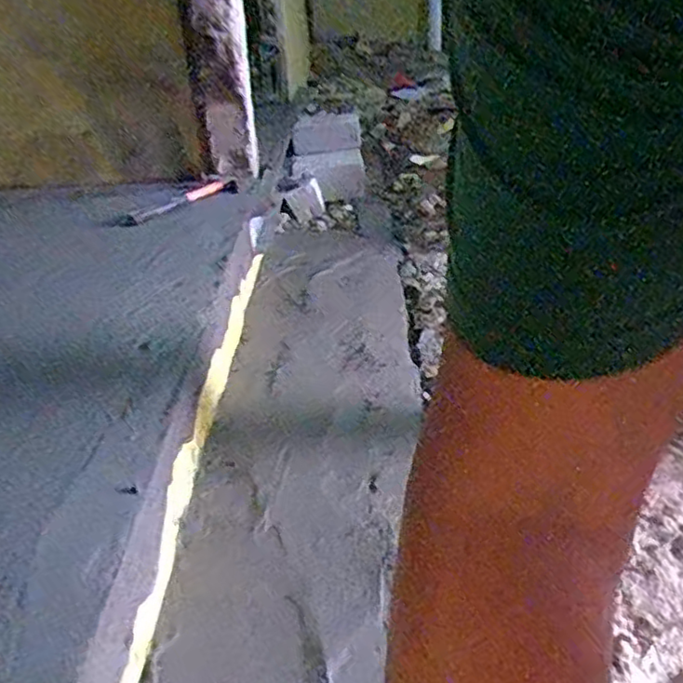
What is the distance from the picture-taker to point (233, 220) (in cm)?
116.2

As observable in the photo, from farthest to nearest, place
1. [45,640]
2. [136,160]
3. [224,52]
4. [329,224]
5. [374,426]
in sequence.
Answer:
[329,224] → [224,52] → [136,160] → [374,426] → [45,640]

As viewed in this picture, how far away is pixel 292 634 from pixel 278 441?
0.278 m

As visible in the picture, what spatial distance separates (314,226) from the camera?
1.493m

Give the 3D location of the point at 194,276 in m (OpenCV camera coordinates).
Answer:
(-0.209, -0.092, 0.917)

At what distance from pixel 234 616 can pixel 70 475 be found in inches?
7.78

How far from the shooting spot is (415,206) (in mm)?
1646

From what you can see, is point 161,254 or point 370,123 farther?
point 370,123

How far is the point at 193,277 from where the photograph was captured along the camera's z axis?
3.014ft

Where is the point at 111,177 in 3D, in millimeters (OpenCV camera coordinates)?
(-408, -291, 1144)

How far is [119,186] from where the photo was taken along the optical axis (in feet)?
3.818

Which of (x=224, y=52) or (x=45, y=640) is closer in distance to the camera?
(x=45, y=640)

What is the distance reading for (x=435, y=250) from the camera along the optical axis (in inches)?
54.32

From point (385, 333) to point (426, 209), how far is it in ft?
2.149

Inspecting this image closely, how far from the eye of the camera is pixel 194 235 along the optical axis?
1026 mm

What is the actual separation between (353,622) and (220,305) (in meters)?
0.505

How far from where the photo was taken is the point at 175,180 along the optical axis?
52.22 inches

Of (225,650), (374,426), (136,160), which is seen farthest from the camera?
(136,160)

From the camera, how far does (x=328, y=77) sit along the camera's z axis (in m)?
2.598

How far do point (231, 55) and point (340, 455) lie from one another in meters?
0.880

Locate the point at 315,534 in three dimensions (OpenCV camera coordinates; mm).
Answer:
(-27, 205, 686)

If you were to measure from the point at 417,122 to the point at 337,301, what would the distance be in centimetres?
164.9

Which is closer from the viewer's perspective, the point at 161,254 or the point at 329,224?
the point at 161,254
